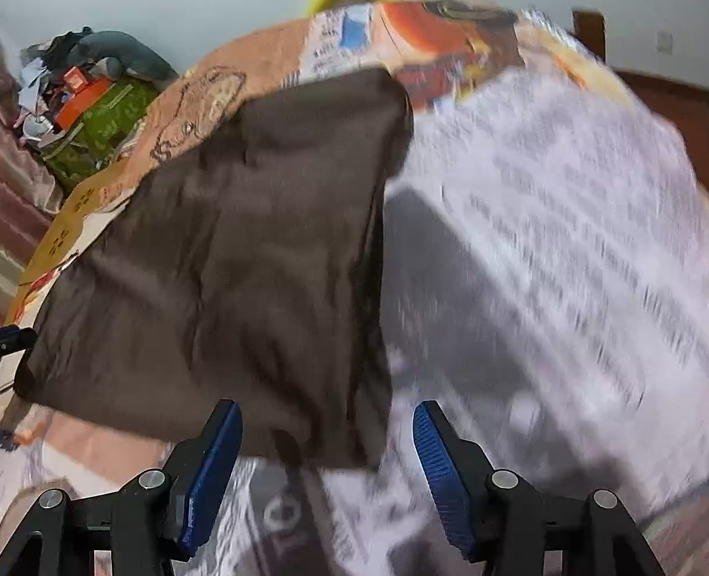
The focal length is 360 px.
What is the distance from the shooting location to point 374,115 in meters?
0.217

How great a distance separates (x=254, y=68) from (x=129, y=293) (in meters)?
0.481

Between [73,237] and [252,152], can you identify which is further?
[73,237]

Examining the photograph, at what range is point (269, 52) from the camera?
1.765ft

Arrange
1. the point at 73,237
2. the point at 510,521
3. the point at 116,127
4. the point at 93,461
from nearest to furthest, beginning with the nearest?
the point at 510,521 → the point at 93,461 → the point at 73,237 → the point at 116,127

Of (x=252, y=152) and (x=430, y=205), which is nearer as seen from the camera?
(x=430, y=205)

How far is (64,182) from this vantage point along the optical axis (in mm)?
1360

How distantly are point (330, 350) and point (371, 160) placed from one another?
0.107 meters

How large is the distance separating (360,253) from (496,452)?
0.103 meters

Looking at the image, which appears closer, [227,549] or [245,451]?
[227,549]

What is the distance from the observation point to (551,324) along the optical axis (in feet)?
0.400

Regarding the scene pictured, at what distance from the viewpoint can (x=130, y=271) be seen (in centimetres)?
23.8

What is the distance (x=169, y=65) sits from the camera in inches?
50.65

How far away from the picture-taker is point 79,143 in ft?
3.775

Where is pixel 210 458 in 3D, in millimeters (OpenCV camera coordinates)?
(-36, 42, 78)

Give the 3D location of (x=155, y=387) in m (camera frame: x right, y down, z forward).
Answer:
(-0.107, 0.052, 0.168)

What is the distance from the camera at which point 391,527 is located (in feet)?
0.366

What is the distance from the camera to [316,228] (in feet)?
0.595

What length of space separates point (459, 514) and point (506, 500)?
0.011 m

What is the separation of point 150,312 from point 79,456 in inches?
4.02

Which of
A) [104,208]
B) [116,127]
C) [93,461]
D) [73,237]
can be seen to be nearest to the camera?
[93,461]

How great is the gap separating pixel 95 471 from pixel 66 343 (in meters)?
0.131

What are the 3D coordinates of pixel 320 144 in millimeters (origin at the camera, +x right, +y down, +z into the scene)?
(-20, -92, 217)
